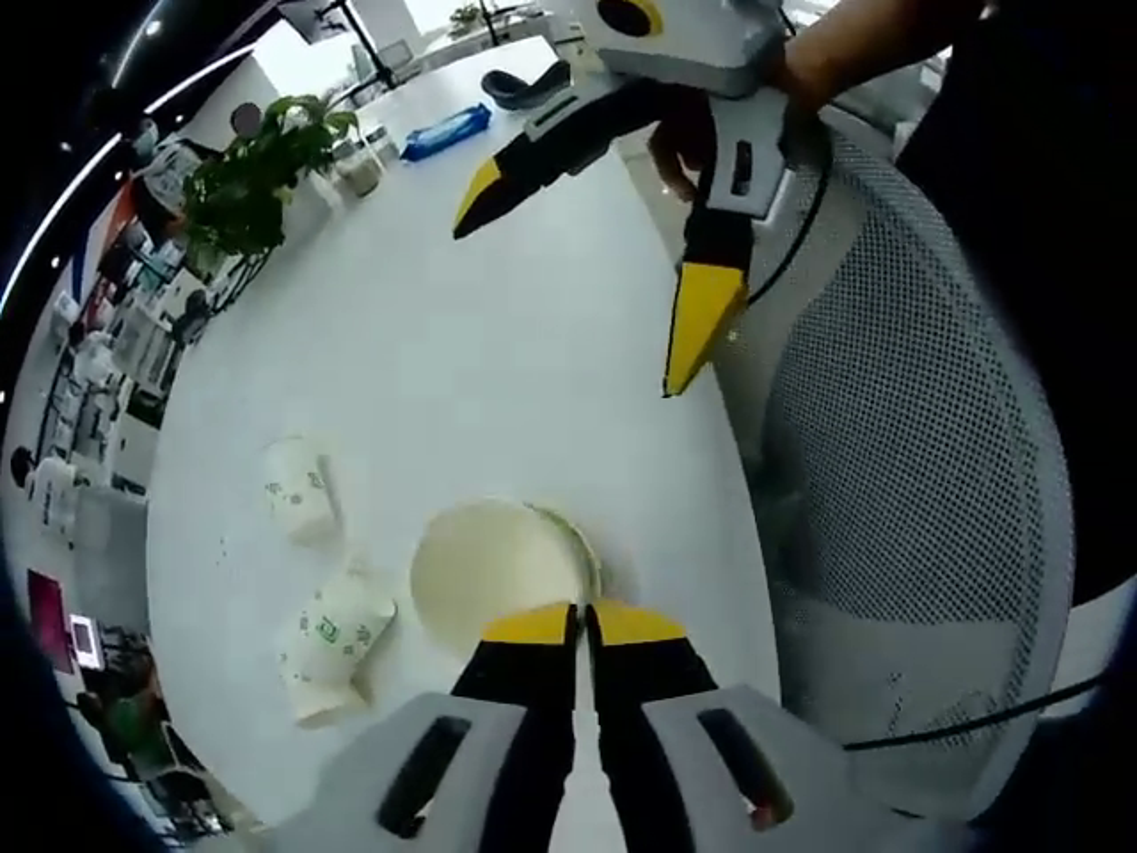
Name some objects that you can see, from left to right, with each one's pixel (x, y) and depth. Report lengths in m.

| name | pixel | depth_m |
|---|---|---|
| white paper cup | [295, 487] | 0.244 |
| white paper cup | [322, 649] | 0.183 |
| glass jar | [356, 167] | 0.474 |
| glass jar | [379, 139] | 0.485 |
| blue plastic packet | [421, 144] | 0.487 |
| white paper cup | [477, 564] | 0.124 |

